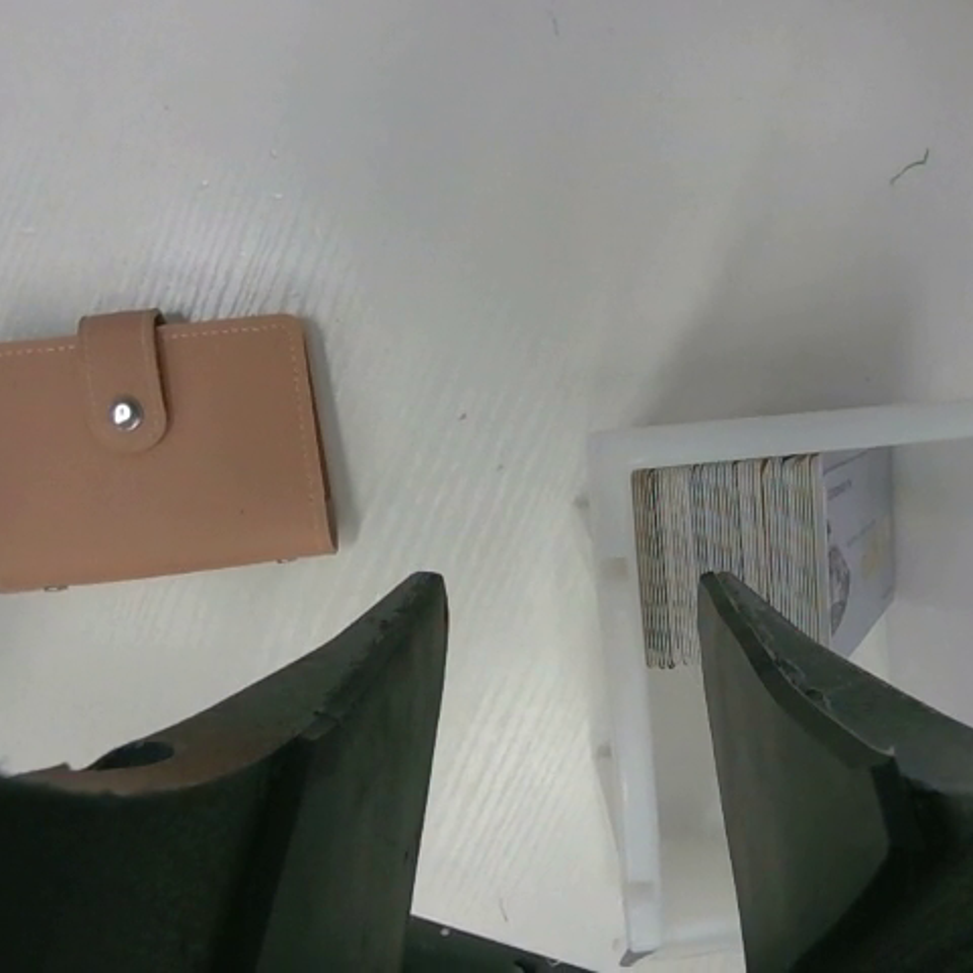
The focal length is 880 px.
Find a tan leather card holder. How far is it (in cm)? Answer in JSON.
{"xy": [132, 426], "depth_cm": 25.8}
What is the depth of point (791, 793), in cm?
8.5
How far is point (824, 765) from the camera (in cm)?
7.4
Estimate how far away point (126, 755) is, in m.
0.074
